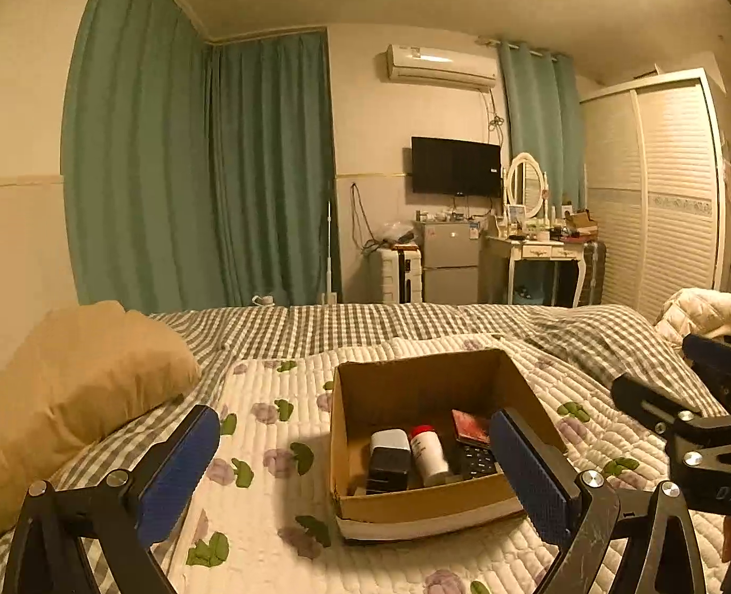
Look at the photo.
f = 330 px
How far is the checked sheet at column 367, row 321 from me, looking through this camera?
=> 0.7 metres.
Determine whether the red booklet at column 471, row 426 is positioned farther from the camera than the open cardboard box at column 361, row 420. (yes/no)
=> No.
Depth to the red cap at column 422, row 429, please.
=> 0.4 metres.
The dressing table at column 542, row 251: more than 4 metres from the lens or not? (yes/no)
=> No.
